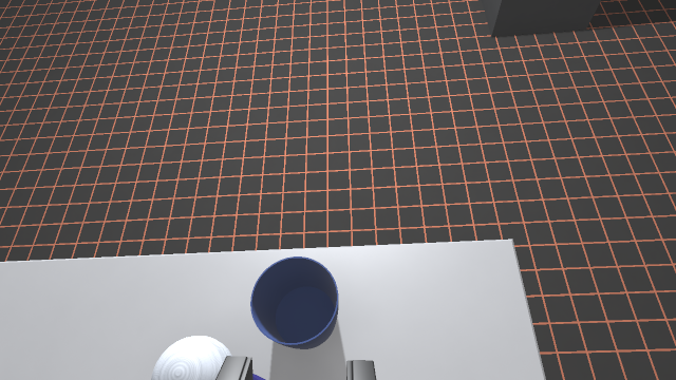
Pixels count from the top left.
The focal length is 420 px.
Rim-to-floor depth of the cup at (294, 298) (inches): 2
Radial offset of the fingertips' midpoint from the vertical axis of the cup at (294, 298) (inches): 3
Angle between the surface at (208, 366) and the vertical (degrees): 51
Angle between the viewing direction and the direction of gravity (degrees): 30
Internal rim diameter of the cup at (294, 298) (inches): 2
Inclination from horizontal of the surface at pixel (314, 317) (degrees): 0
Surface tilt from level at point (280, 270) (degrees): 85
